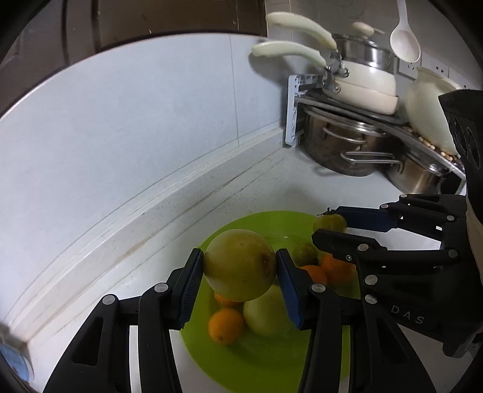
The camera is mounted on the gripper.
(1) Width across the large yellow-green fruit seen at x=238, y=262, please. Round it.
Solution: 4 centimetres
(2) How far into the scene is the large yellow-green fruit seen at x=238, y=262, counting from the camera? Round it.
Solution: 10 centimetres
